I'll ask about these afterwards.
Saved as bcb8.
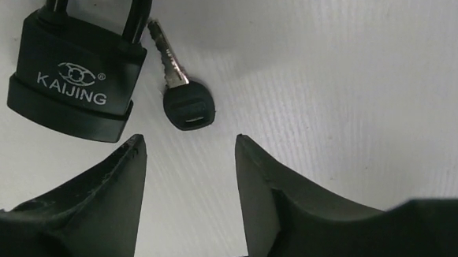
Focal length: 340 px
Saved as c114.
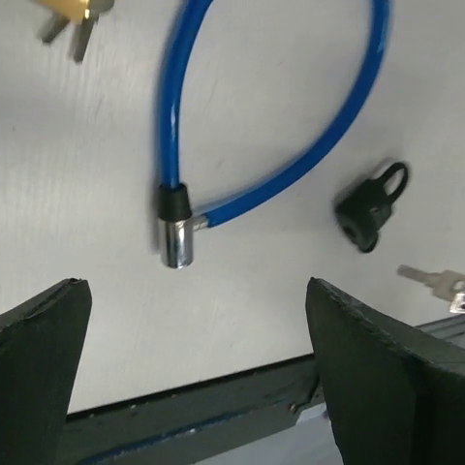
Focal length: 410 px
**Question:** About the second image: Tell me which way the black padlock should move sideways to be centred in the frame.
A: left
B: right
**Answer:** A

